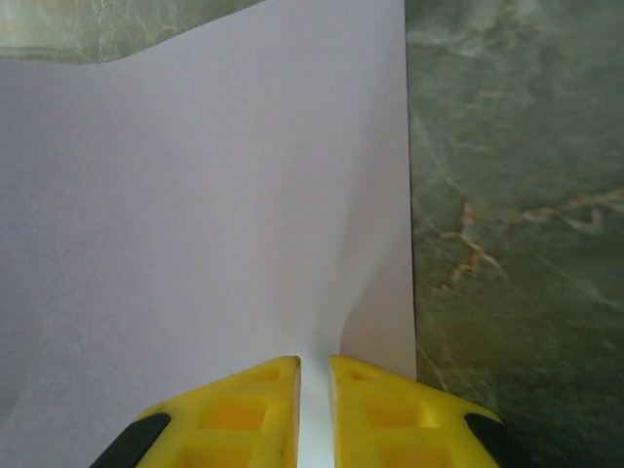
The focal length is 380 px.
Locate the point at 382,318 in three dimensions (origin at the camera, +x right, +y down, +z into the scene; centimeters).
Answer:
(1.3, 1.7, 7.5)

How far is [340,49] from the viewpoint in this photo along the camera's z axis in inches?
2.41

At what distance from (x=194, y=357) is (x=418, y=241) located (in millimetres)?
83

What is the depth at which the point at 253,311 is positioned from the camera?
9.9cm

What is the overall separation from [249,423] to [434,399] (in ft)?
0.12

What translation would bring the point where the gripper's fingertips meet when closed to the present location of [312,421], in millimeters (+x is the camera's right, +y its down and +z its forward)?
(-1, 13, 3)

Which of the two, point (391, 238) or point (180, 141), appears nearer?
point (391, 238)

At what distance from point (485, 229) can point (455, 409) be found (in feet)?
0.11

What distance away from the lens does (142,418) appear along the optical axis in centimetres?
6.3

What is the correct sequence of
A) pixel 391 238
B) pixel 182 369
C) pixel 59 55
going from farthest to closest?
pixel 59 55, pixel 182 369, pixel 391 238

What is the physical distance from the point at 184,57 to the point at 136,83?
0.093 ft

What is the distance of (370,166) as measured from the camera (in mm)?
65

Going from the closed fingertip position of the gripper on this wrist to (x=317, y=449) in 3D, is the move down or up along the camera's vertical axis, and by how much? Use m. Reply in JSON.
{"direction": "down", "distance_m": 0.021}

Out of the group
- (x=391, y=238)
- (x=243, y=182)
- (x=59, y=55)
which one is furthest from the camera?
(x=59, y=55)

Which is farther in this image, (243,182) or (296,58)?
(243,182)

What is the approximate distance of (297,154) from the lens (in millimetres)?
76

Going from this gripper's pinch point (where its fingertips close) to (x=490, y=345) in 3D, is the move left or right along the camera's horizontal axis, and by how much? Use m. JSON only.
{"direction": "right", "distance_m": 0.027}

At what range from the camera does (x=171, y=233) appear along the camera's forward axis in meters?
0.11

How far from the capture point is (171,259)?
11.6 centimetres

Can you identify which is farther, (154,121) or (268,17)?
(154,121)

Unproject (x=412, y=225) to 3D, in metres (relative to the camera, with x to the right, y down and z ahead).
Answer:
(0.016, -0.001, 0.063)

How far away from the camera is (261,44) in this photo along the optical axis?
73 millimetres

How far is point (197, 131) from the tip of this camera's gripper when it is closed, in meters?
0.07

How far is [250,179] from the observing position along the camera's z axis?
9.0 centimetres

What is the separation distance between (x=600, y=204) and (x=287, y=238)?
6.0 cm

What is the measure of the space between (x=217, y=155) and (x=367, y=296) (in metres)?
0.05

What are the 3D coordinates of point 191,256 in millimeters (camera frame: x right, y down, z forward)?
(-36, 8, 110)
